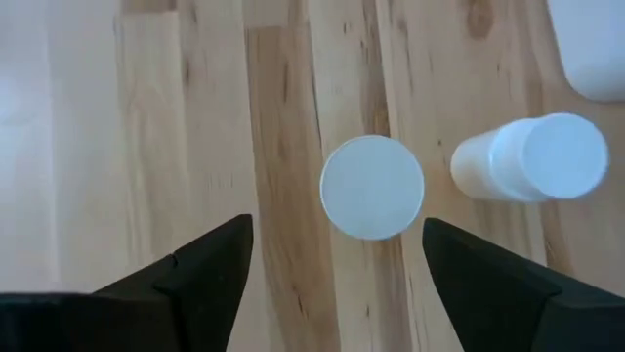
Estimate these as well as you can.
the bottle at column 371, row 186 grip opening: 1.7 inches
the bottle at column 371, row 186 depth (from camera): 5.3 inches
